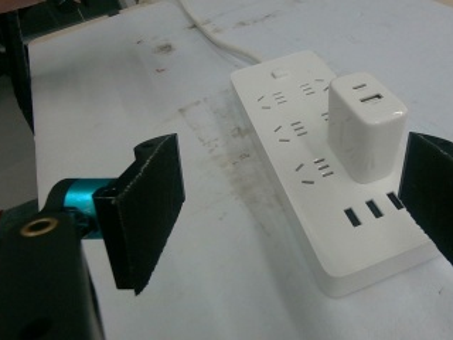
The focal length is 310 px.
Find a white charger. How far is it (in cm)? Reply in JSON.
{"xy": [365, 109], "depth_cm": 16.1}
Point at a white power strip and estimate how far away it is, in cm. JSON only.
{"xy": [361, 238], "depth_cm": 16.4}
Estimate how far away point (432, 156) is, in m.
0.096
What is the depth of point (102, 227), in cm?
7.4
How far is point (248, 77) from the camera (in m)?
0.276
